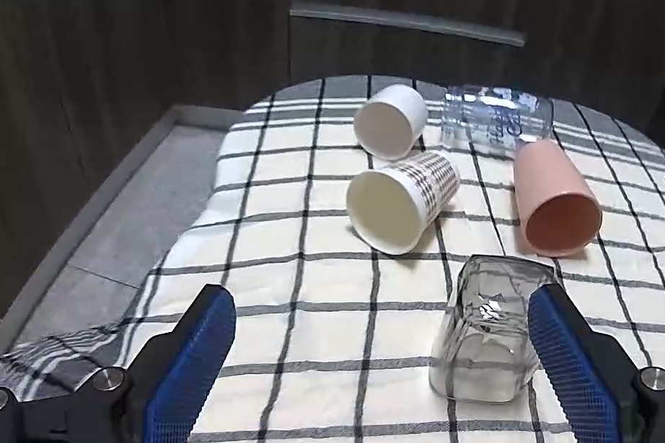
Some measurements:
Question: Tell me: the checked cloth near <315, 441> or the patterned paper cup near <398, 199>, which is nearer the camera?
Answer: The checked cloth

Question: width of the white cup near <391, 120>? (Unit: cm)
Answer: 8.4 cm

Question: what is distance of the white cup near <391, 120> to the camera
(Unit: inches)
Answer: 17.8 in

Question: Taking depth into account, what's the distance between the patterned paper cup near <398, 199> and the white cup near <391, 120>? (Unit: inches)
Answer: 5.2 in

